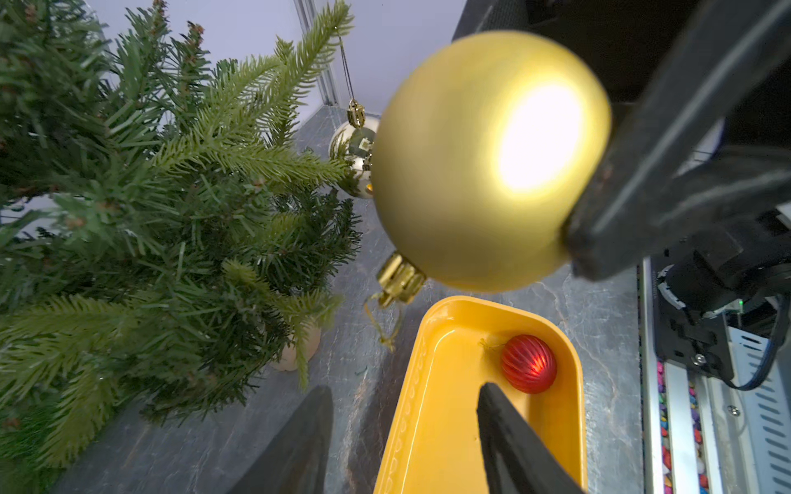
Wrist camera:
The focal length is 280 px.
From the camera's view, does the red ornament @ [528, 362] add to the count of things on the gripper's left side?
no
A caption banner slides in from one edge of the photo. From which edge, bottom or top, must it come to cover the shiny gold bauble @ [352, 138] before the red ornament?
top
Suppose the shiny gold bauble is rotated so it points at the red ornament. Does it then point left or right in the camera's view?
right
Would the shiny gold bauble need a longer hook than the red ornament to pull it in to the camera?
no
